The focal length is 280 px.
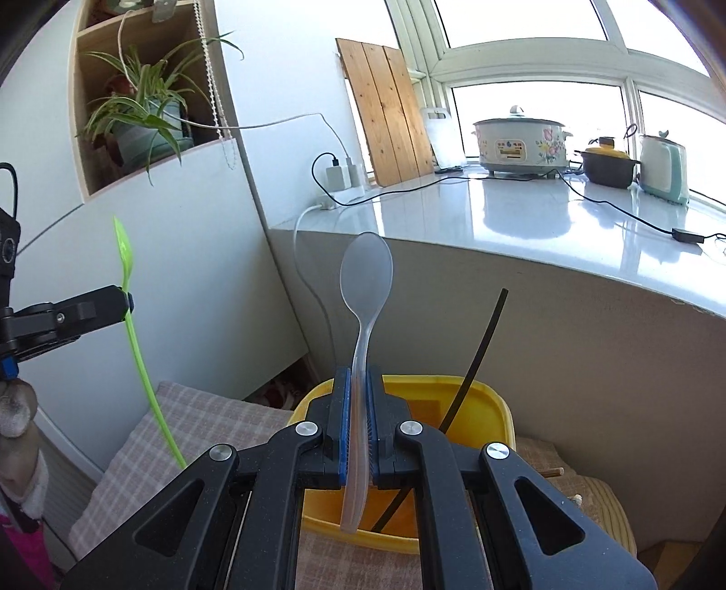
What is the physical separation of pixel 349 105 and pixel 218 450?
2.335 feet

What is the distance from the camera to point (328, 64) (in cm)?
47.8

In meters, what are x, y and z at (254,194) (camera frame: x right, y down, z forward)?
(-0.198, -0.206, 0.482)

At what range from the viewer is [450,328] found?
0.298 m

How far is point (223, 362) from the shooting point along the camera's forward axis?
0.518 m

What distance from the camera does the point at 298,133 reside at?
1.619ft

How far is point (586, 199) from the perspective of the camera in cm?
33.1

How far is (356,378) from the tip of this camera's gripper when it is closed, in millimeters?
20

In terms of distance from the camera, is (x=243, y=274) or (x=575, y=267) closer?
(x=575, y=267)

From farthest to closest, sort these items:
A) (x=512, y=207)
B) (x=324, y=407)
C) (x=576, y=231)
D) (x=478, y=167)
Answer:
(x=478, y=167), (x=512, y=207), (x=576, y=231), (x=324, y=407)

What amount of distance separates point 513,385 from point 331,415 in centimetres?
25.8

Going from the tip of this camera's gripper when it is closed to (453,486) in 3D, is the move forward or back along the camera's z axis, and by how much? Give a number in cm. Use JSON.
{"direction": "back", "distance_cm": 7.8}

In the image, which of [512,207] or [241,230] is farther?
[241,230]

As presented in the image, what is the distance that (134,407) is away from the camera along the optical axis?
38.5 cm

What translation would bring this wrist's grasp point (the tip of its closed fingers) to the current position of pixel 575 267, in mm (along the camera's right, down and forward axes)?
(172, -65, 43)

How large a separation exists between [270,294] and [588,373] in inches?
21.75

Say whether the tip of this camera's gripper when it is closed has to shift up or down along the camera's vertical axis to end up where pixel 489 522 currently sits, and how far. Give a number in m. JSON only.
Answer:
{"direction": "down", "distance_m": 0.017}

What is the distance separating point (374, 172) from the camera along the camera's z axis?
63.6 cm

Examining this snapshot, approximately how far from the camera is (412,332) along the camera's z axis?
0.347m

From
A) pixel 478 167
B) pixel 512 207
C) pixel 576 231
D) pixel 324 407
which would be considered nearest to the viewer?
pixel 324 407

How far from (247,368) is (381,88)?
777 mm

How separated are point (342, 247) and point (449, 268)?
16.1cm

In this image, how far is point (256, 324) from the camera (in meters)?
0.557

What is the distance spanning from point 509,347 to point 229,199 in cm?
49.6

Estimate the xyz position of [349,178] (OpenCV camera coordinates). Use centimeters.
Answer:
(-1.7, -26.2, 54.9)

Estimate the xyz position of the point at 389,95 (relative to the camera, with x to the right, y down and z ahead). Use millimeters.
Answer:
(88, -566, 607)

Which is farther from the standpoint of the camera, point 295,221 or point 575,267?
point 295,221
